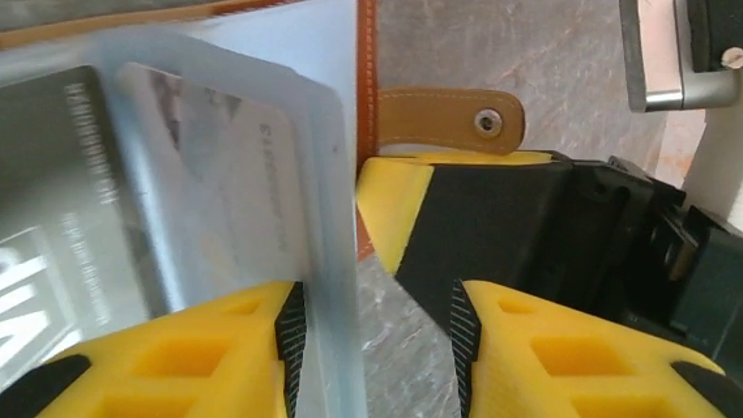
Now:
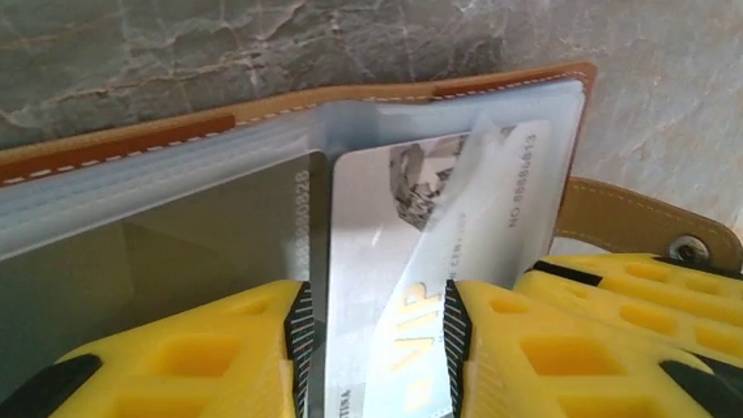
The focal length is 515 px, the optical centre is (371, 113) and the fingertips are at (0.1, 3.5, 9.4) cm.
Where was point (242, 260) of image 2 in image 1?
[25, 167]
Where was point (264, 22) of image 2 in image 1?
out of view
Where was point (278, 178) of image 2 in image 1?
[46, 89]
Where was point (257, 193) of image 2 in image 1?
[25, 103]
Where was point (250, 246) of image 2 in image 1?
[29, 152]
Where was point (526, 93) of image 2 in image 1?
[302, 5]
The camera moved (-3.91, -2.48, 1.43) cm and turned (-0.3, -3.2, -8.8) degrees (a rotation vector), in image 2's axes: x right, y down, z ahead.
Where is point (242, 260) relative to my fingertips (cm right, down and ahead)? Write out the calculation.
In image 1: (25, 167)
Lens distortion: small
Without the rotation = (25, 167) rotated by (0.3, 3.2, 8.8) degrees = (62, 113)
Shift in x = 62 - 242 = -180 px
Pixels from centre = 62 - 371 = -309 px
Depth = (focal length · move right - pixels from centre · move ahead) / shift = (515 · (-3.91) - (-309) · 1.43) / (-180) = (-2013.65 - (-441.87)) / (-180) = -1571.78 / (-180) = 8.7 cm
Right of the camera = (x - centre x) · depth / focal length = (242 - 371) · 8.7 / 515 = -2.2 cm
Down from the camera = (y - centre y) · depth / focal length = (260 - 113) · 8.7 / 515 = 2.5 cm
From the fingertips = (right, down, depth) - fingertips = (-2.2, 2.5, 8.7) - (0.1, 3.5, 9.4) = (-2.3, -1.0, -0.7) cm
Between the fingers? maybe
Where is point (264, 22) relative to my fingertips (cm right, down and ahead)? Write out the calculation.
In image 1: out of view, so can't triangulate
Depth ≈ 8.7 cm
Right of the camera = (x - centre x) · depth / focal length = (264 - 371) · 8.7 / 515 = -1.8 cm
Down from the camera = (y - centre y) · depth / focal length = (22 - 113) · 8.7 / 515 = -1.5 cm
From the fingertips = (right, down, depth) - fingertips = (-1.8, -1.5, 8.7) - (0.1, 3.5, 9.4) = (-1.9, -5.0, -0.7) cm
Between the fingers? no
